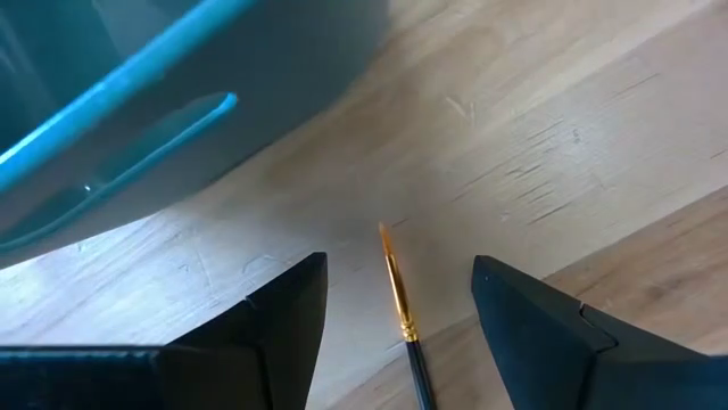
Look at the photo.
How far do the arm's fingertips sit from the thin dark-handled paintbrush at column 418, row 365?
about 0.031 m
